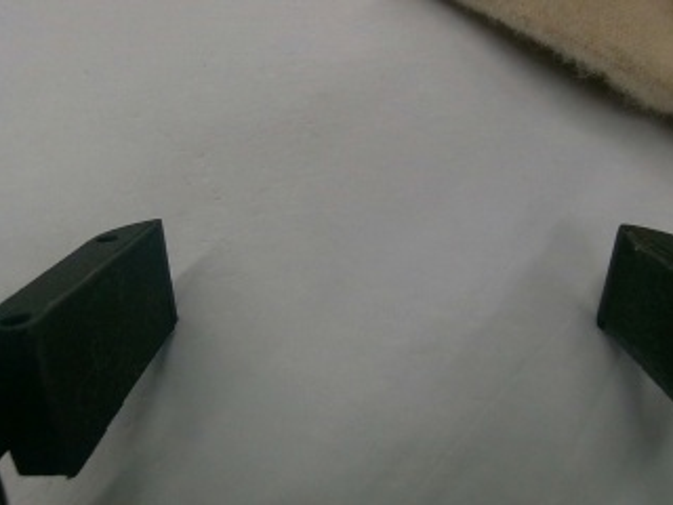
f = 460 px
[request] Less than 68 mm from the camera: is that where the spot at (x=293, y=331) is? Answer in JSON.
[reply] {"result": false}
[request] Nearer to camera: the spot at (x=425, y=322), or the spot at (x=598, y=74)? Answer in JSON.
[reply] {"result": "spot at (x=425, y=322)"}
[request] From the camera's viewpoint, is the spot at (x=11, y=74) closer in than the spot at (x=308, y=381)? Answer in JSON.
[reply] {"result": false}
[request] depth of the spot at (x=573, y=200)
Report lengths in millimetres. Answer in JSON.
[reply] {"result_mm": 110}
[request] What's the camera depth reading for the spot at (x=547, y=152)? Report lengths in millimetres. Answer in JSON.
[reply] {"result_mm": 116}
[request] Determine the distance from the spot at (x=308, y=381) to the spot at (x=293, y=331). Report lengths in millimetres. Answer in JSON.
[reply] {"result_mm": 11}
